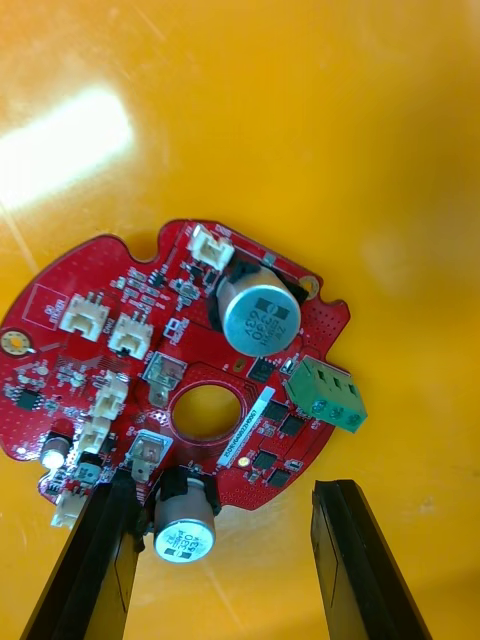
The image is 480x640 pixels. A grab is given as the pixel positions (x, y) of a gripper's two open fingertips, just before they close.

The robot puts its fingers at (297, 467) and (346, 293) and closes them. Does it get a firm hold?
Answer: Yes

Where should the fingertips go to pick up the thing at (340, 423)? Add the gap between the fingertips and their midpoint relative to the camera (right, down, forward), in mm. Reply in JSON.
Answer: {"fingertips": [[296, 435], [355, 334]], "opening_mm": 33, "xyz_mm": [25, 20, 103]}

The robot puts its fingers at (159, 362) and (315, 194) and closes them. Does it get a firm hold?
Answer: Yes

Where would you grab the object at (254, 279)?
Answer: [[160, 374], [344, 206]]

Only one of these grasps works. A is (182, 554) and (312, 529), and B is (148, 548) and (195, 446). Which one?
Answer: B

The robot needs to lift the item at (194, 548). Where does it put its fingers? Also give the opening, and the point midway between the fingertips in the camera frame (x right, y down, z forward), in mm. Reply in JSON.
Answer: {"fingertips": [[112, 510], [257, 494]], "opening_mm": 41, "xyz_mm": [-12, 55, 111]}

